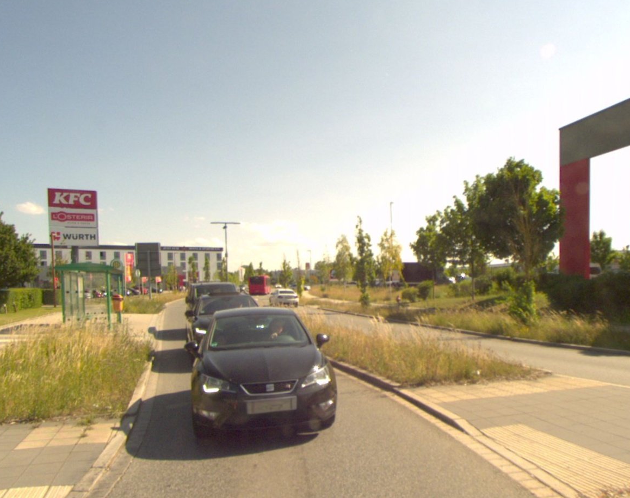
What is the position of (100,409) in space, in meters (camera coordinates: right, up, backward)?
(-3.08, -2.33, -7.06)

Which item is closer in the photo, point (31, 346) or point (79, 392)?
point (79, 392)

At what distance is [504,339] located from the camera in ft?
52.9

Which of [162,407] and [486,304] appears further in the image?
[486,304]

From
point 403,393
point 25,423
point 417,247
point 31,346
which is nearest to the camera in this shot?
point 25,423

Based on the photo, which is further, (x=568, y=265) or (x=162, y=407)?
(x=568, y=265)

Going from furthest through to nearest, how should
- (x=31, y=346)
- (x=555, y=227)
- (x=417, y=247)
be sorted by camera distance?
(x=417, y=247) > (x=555, y=227) > (x=31, y=346)

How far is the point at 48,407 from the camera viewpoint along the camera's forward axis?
6.30 metres

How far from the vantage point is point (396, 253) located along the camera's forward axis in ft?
150

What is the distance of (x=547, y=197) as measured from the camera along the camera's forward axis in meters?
26.6

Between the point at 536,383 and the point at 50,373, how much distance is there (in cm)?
852

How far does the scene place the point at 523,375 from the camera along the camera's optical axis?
849 centimetres

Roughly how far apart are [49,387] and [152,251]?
45.7m

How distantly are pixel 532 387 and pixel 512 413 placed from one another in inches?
80.4

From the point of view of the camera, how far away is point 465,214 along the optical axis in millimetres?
32399

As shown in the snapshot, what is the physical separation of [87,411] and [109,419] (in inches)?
21.3

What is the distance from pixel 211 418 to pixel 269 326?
205 cm

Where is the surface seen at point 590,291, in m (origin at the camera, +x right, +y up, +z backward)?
(12.18, -1.94, -21.24)

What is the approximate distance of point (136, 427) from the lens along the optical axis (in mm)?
6671

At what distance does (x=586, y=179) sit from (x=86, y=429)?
112 ft

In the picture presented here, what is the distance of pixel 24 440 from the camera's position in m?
5.86

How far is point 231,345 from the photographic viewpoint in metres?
7.36

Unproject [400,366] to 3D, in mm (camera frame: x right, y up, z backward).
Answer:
(1410, -1928, -7878)
